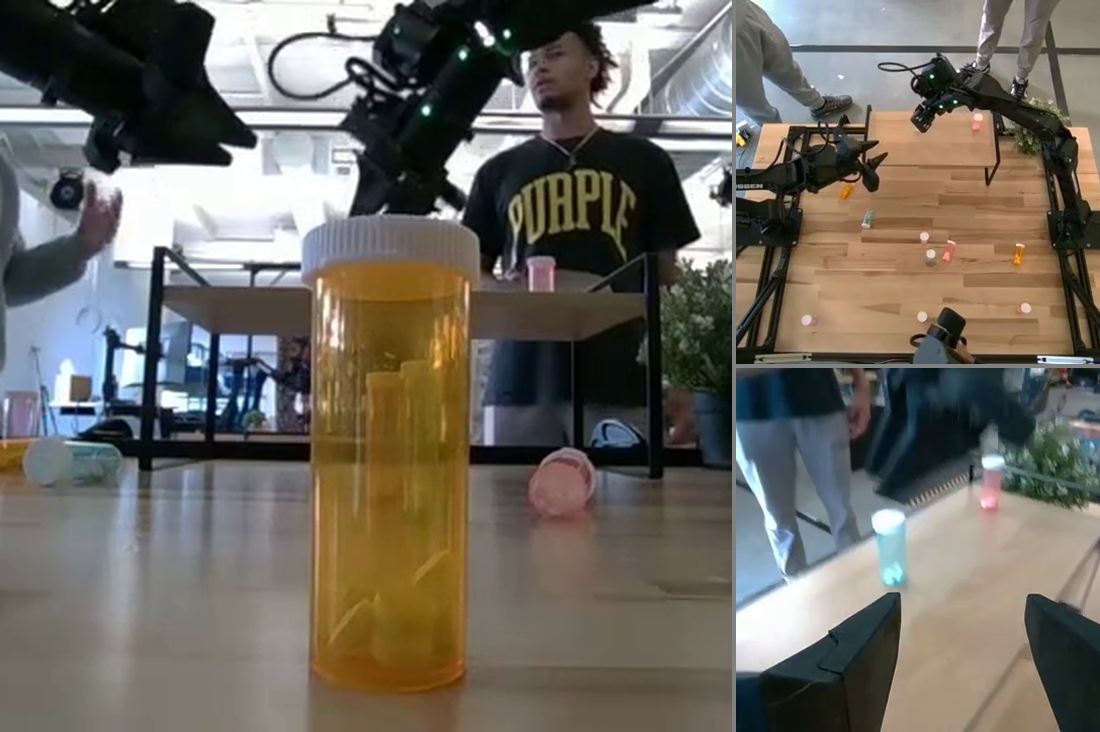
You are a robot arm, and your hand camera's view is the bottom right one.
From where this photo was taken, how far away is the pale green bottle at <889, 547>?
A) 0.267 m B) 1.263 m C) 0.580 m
A

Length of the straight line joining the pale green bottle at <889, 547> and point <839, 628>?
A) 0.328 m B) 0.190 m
B

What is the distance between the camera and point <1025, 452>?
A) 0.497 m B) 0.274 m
A

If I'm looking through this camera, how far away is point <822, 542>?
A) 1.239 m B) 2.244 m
B

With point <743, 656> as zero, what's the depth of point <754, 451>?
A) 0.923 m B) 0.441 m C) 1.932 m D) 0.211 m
A

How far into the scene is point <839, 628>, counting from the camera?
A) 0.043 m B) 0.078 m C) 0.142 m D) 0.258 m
B

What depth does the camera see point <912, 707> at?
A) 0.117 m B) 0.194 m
B

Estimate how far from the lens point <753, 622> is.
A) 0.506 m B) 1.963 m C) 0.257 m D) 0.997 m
C

